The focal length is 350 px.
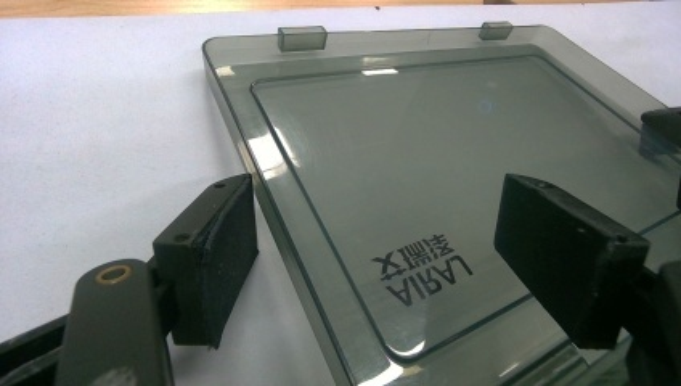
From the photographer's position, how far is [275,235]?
0.096m

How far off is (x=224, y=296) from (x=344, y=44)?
0.127 meters

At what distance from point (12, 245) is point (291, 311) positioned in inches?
2.89

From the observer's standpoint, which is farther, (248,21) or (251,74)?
(248,21)

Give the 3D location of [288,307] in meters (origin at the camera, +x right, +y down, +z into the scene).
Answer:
(-0.014, 0.031, 0.095)

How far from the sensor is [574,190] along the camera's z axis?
150mm

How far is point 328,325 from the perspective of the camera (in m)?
0.084

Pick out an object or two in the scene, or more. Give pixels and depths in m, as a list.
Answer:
- white counter (97, 137): 0.109 m
- lid (448, 185): 0.124 m

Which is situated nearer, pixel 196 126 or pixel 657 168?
pixel 196 126

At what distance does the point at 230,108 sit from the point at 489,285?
0.323 feet

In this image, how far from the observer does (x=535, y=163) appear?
0.155 metres

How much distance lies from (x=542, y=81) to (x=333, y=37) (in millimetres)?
125

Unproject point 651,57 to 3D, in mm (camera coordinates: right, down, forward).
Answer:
(229, -100, 255)

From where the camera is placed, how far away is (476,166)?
13.8 cm

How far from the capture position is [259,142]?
0.108 m

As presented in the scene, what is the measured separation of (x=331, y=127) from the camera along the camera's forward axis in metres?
0.126

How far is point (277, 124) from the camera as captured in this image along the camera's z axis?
118mm

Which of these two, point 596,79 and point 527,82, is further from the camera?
point 596,79
